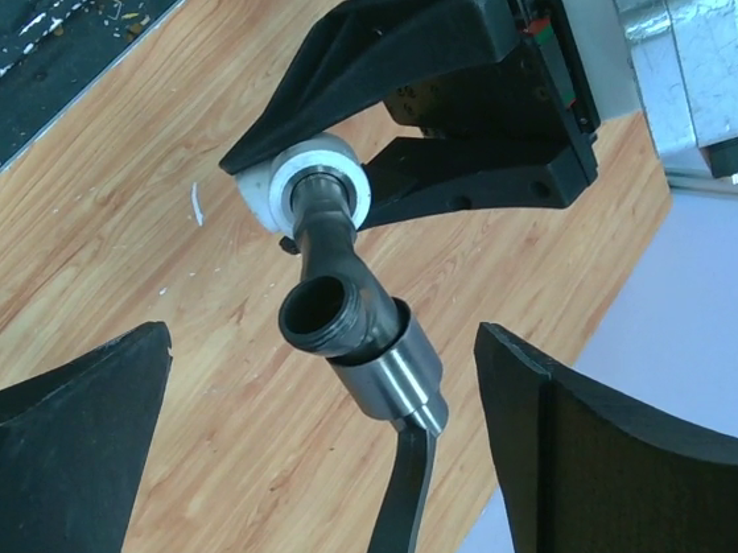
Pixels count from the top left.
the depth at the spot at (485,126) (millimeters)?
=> 217mm
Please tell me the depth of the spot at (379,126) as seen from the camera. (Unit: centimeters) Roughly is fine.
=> 53cm
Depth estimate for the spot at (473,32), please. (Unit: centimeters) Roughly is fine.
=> 16cm
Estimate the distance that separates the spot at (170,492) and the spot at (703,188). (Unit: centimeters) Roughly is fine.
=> 88cm
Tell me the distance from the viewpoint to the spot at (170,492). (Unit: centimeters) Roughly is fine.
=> 48cm
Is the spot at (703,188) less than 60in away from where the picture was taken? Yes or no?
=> yes
